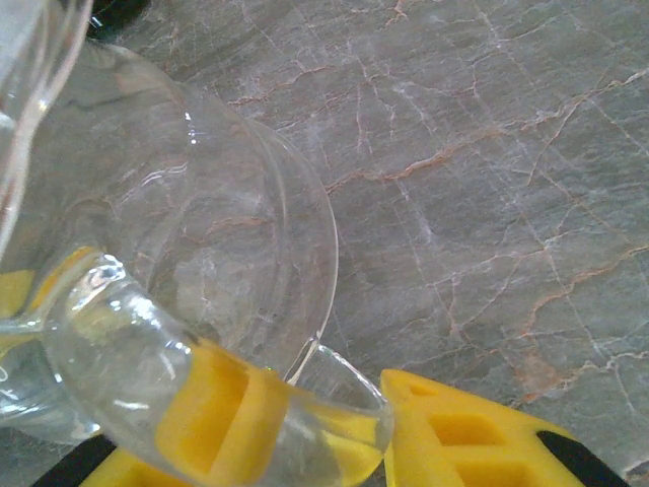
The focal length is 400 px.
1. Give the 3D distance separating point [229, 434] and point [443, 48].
139 millimetres
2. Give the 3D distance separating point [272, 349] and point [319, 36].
124 millimetres
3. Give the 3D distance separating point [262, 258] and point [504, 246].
77 millimetres
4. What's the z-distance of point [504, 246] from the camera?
115 millimetres
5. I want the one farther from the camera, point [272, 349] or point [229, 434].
Point [272, 349]
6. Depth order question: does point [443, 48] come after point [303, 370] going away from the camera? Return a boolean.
True
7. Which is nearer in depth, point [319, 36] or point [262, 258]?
Point [262, 258]
